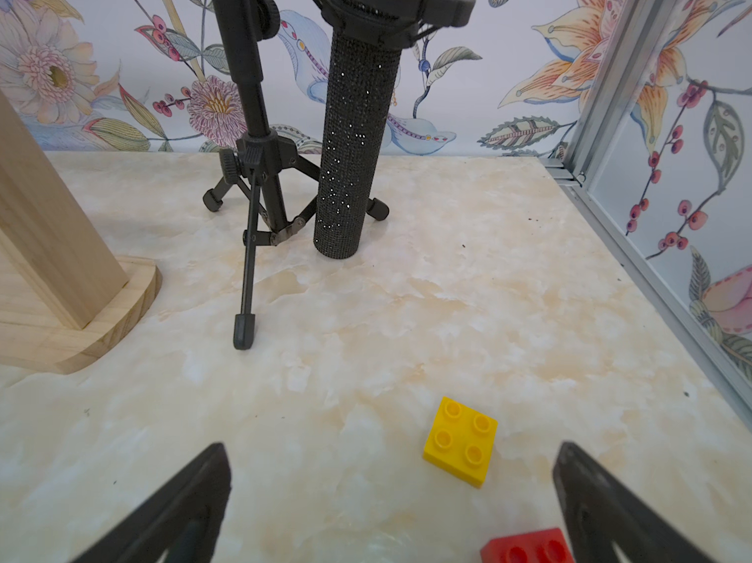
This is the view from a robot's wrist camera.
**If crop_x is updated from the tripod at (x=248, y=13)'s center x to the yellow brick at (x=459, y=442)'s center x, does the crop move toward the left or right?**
right

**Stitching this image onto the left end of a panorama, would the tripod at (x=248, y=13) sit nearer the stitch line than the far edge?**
no

